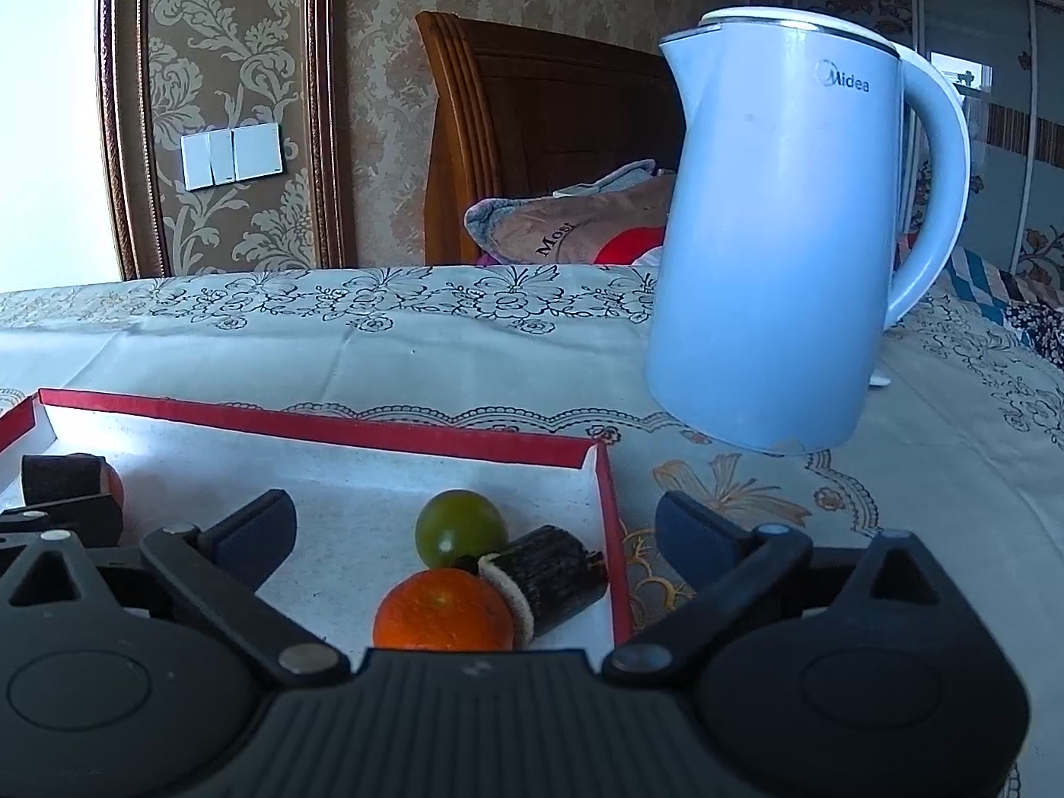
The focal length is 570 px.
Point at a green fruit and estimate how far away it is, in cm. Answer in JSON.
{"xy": [460, 522], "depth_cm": 19.5}
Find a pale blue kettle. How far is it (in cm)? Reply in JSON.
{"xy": [778, 295], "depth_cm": 25.7}
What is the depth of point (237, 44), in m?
0.764
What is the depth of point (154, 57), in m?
0.676
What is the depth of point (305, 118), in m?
0.899
